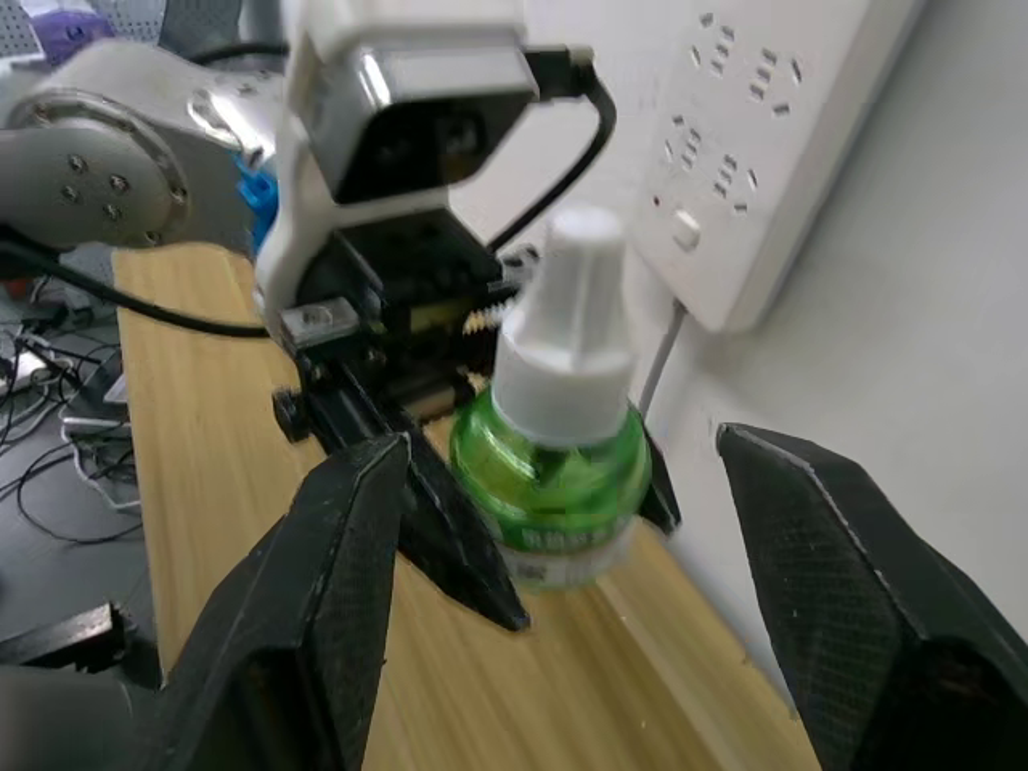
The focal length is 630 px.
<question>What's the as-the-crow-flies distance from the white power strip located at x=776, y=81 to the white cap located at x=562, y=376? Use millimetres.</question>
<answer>184mm</answer>
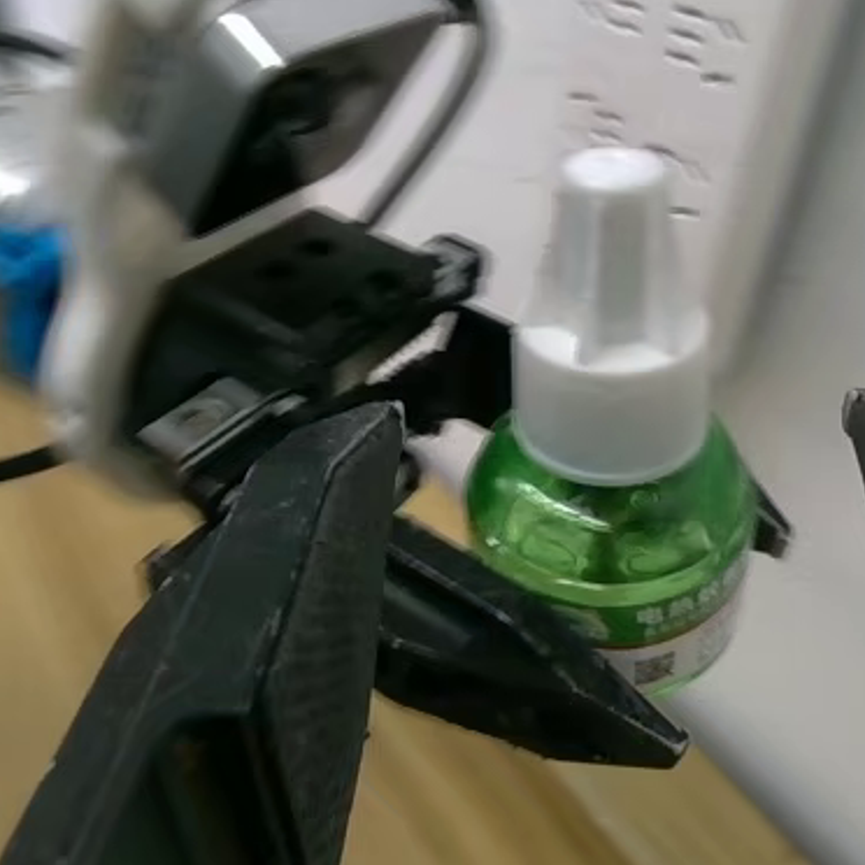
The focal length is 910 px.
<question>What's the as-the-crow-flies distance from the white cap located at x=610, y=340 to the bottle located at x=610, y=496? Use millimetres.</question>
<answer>22mm</answer>
